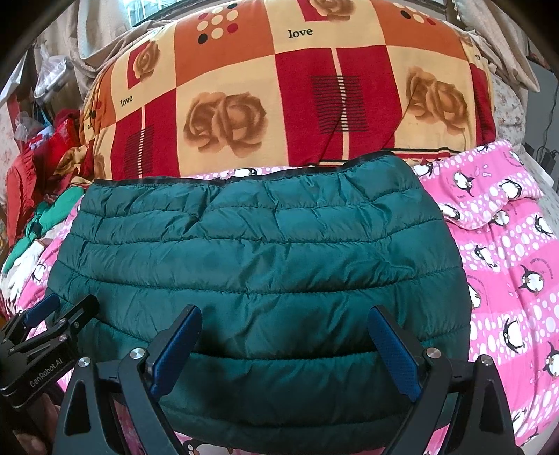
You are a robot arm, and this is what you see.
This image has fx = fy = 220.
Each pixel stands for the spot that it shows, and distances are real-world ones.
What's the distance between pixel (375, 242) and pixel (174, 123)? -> Approx. 530 mm
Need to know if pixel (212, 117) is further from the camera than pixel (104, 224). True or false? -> True
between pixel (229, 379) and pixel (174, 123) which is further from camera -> Pixel (174, 123)
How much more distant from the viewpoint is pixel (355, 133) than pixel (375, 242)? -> Approx. 219 mm
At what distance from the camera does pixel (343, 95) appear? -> Approx. 360 mm
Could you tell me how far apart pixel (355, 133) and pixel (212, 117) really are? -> Approx. 316 mm
